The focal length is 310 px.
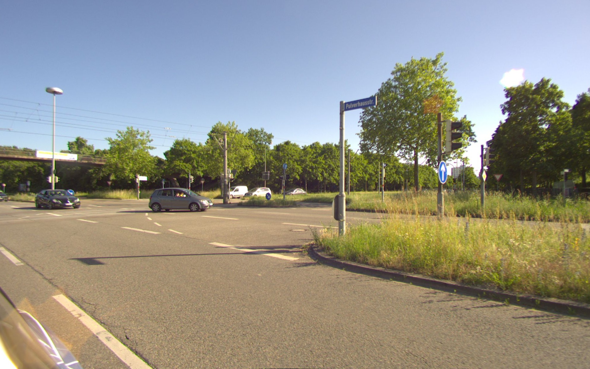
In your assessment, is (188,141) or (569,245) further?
(188,141)

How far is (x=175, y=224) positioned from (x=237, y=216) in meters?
4.48

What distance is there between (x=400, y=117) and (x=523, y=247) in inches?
901

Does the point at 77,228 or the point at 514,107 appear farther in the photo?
the point at 514,107

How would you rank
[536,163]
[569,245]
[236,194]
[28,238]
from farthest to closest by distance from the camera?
[236,194] > [536,163] > [28,238] > [569,245]

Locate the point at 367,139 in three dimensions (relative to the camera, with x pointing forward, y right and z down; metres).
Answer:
(30.11, 7.61, -4.18)

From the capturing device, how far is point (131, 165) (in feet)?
149

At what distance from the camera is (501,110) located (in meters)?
31.9

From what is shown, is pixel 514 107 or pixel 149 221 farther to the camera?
pixel 514 107

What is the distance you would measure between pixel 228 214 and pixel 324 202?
14420 mm

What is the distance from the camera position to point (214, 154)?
45170 millimetres

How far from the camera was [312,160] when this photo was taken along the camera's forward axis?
71.4 meters

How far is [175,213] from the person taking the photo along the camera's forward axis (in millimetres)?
19826

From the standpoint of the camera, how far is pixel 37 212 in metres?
22.2

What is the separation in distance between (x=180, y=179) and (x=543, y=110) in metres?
59.6

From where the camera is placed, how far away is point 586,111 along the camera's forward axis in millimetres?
35845

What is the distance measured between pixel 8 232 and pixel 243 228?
8.86m

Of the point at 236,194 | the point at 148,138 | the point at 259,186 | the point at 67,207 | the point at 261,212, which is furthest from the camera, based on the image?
the point at 259,186

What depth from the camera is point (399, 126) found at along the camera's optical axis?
27864mm

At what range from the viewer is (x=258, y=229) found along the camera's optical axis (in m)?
11.1

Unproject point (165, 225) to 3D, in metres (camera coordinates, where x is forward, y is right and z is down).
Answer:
(13.13, -5.35, 1.74)

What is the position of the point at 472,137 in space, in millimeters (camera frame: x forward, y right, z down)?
(29976, 17788, -4359)

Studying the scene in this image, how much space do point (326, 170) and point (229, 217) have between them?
58.2 metres
